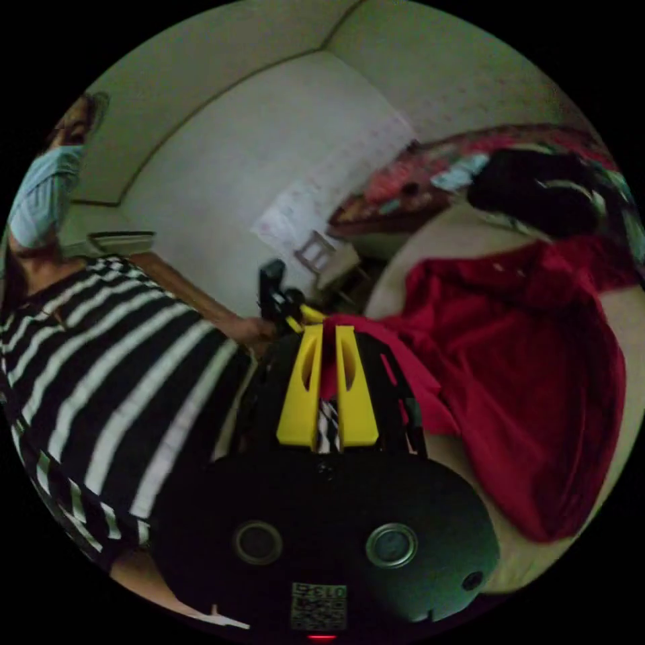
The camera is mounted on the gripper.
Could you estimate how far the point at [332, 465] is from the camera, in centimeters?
Roughly 4.7 cm
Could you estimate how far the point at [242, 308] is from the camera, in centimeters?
Roughly 186.7 cm
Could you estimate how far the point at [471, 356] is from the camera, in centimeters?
Roughly 27.1 cm
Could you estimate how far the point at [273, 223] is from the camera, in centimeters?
Roughly 159.6 cm
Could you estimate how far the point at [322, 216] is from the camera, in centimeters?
Roughly 168.8 cm
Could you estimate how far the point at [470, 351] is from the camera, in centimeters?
Roughly 27.7 cm
